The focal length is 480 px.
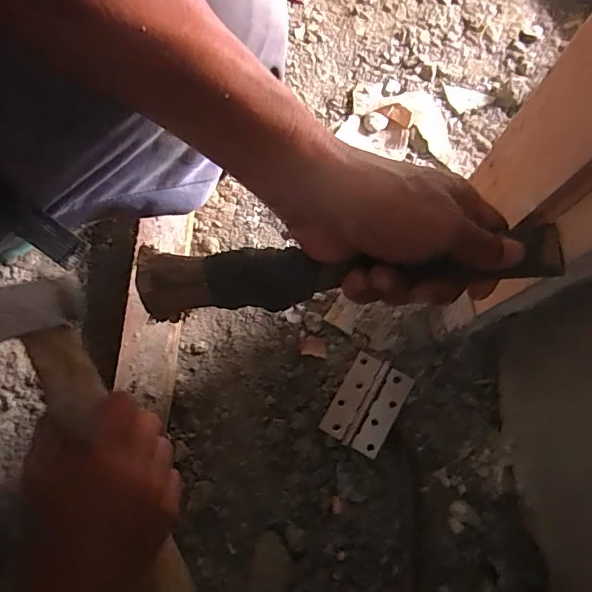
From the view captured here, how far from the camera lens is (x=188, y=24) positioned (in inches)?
9.18

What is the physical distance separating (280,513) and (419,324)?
259mm

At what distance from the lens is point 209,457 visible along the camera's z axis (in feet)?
1.78

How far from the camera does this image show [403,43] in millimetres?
705

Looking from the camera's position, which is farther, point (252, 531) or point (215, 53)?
point (252, 531)

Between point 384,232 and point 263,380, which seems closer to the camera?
point 384,232

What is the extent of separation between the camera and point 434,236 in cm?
24.6

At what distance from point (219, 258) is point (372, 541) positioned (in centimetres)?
38.4

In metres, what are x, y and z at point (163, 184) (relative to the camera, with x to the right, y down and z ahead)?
(-0.102, -0.086, 0.366)

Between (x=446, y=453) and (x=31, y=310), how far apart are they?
437 millimetres

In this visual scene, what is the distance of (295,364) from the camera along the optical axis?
0.56m

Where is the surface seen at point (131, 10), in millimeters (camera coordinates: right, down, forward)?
(-79, -137, 228)

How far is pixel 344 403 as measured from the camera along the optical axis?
539 mm

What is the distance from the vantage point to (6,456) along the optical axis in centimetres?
53.8

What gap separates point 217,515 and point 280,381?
16.0 cm

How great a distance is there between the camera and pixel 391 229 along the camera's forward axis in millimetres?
245

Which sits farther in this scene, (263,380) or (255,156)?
(263,380)

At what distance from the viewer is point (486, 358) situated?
1.724ft

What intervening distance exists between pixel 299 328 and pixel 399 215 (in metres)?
0.34

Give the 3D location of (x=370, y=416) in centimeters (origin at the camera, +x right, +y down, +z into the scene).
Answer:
(8.3, 13.4, 53.2)

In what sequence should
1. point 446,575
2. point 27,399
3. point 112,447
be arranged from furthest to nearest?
point 27,399, point 446,575, point 112,447

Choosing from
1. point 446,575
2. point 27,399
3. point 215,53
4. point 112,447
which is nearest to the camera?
point 215,53

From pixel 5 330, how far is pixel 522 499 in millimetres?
460
